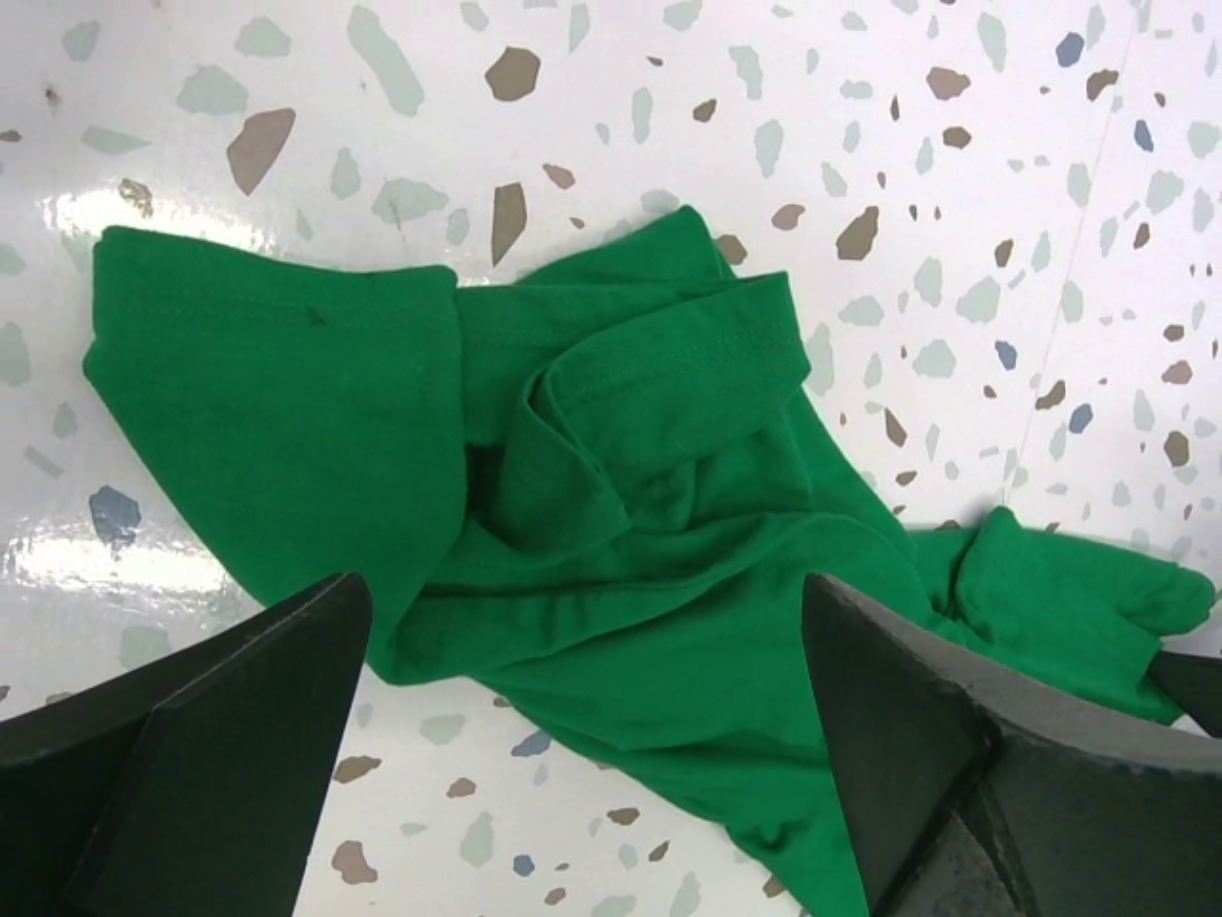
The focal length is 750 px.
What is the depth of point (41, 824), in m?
0.064
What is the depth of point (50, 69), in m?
0.195
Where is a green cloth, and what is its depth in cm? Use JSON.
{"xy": [575, 469], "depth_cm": 20.6}
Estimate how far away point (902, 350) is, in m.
0.302
